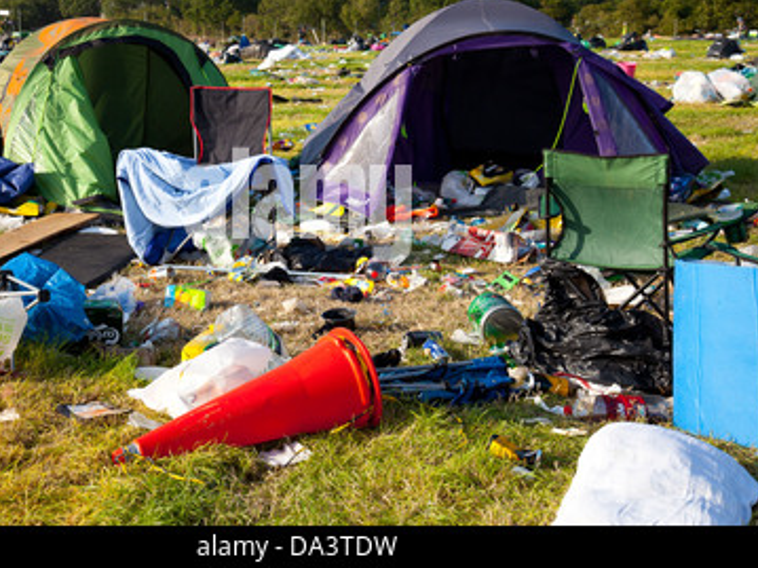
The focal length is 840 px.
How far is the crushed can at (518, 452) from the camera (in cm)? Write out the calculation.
Edge pixels: (489, 443), (541, 462)
Actual span ≈ 20.6 cm
Span in the image = √((541 − 489)² + (462 − 443)²) = 55 px
Distance from the camera = focal length × actual span ÷ span in the image = 840 × 20.6 ÷ 55 = 314.6 cm
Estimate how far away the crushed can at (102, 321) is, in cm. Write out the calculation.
Edge pixels: (104, 299), (105, 345)
Actual span ≈ 24.7 cm
Span in the image = √((105 − 104)² + (345 − 299)²) = 46 px
Distance from the camera = focal length × actual span ÷ span in the image = 840 × 24.7 ÷ 46 = 451.0 cm
